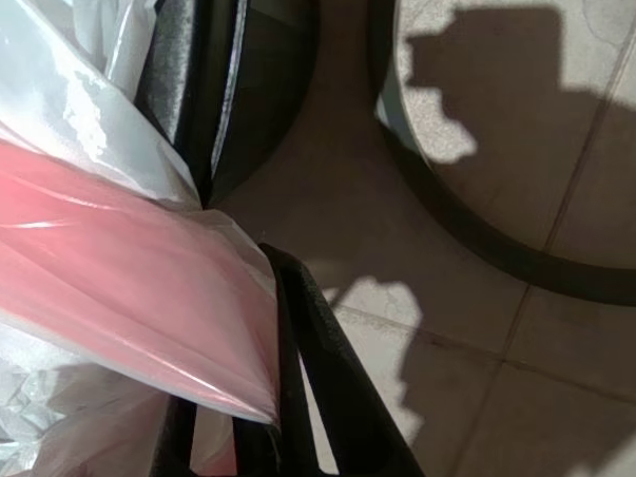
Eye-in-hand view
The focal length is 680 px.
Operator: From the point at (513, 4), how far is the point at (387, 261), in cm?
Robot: Approx. 13.5 cm
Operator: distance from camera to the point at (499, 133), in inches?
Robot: Approx. 13.9 in
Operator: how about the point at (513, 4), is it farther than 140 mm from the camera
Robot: Yes
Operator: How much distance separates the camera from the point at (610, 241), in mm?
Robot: Approx. 357 mm
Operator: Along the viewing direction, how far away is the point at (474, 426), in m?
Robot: Approx. 0.388 m
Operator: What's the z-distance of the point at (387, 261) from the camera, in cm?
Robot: Approx. 37.7 cm
